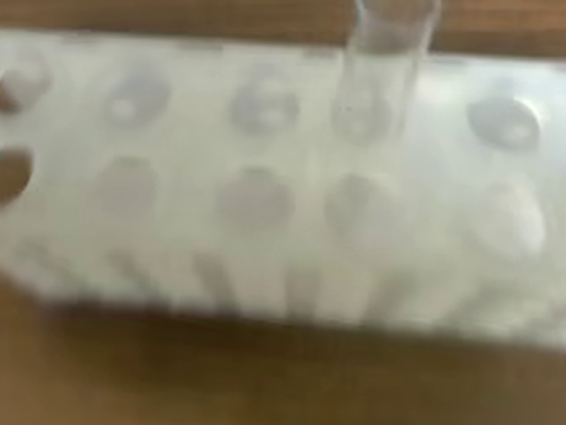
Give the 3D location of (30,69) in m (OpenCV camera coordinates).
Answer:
(-0.065, -0.037, 0.183)

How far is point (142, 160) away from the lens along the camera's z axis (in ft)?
0.588

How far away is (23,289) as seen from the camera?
26.0 cm

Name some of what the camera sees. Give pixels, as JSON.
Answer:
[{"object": "clear white test tube rack", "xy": [337, 201]}]

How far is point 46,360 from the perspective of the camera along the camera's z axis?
0.829 feet

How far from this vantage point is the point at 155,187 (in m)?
0.179

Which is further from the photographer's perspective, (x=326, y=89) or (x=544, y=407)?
(x=544, y=407)

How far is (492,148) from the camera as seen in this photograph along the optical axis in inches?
6.99

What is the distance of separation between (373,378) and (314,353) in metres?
0.021

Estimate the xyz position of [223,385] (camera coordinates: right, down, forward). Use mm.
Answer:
(-20, 57, 250)

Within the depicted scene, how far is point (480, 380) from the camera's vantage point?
0.251 metres

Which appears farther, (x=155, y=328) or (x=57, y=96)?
(x=155, y=328)

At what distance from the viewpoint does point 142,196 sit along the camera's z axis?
17.9cm

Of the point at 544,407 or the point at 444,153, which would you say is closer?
the point at 444,153

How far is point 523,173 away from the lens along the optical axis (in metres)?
0.176

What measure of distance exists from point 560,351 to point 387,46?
12.7cm

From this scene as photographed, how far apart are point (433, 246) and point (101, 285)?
11.6 centimetres

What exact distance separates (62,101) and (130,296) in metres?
0.090
